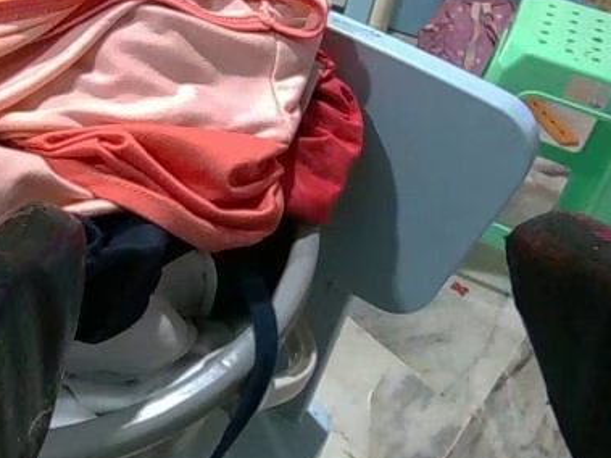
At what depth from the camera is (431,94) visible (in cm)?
42.6

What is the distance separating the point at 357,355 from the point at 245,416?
2.532 feet

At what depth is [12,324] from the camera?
0.228 feet

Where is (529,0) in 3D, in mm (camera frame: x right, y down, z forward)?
(375, -385, 1113)

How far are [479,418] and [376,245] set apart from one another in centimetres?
64.5

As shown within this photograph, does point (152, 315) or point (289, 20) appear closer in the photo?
point (152, 315)

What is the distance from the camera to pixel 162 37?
32.3cm

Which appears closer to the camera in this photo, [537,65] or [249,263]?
[249,263]

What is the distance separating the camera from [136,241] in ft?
0.833

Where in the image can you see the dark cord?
[260,368]

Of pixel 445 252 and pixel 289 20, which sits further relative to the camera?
pixel 445 252

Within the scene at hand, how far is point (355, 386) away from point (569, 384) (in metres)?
0.963

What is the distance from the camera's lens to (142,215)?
26.6 cm

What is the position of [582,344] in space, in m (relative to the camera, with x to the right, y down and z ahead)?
(0.034, 0.014, 0.085)

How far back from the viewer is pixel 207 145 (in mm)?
298

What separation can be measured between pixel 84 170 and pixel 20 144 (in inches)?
1.39

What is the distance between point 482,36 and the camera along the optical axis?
1587mm

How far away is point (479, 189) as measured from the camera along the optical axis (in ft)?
1.425
